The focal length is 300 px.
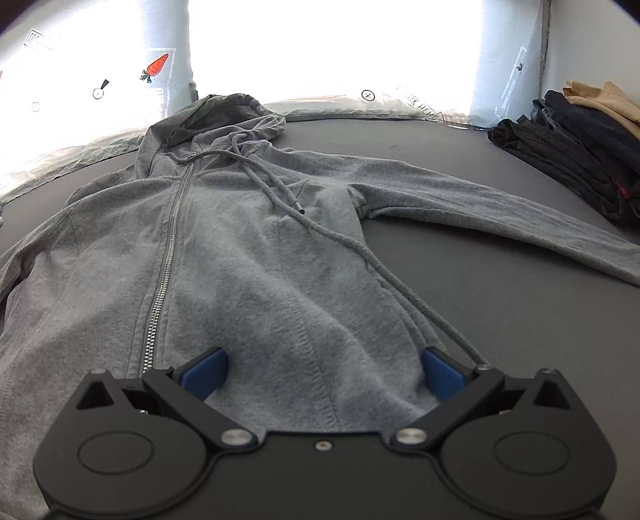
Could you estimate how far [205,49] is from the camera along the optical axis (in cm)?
39.3

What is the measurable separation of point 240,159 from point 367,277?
0.784 feet

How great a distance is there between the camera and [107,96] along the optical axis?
0.392 m

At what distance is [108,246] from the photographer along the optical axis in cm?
22.0

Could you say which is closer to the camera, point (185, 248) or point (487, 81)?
point (185, 248)

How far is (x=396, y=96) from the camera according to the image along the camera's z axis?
564 millimetres

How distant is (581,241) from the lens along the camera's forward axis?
251 millimetres

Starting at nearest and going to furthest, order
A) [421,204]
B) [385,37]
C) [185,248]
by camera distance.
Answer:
[185,248] < [421,204] < [385,37]

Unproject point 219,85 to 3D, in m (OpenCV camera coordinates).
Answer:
(-0.205, -0.367, 0.453)

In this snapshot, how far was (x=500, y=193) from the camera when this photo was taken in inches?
12.01

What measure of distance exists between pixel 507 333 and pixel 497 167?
34.9 centimetres

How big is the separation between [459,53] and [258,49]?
0.441 metres

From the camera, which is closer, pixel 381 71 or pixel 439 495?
pixel 439 495

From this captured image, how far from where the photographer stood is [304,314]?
142 millimetres

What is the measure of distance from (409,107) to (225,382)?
2.169 feet

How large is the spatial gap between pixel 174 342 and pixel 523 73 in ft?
2.834

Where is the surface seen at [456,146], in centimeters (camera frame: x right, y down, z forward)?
(22.9, -23.5, 45.7)

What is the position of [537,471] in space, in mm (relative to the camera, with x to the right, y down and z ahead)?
(40, 37, 37)

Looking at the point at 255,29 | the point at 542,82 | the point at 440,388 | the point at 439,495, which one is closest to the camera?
the point at 439,495

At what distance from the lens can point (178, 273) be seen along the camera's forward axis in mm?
186

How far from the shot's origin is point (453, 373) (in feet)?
0.309

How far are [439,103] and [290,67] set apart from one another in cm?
34.9
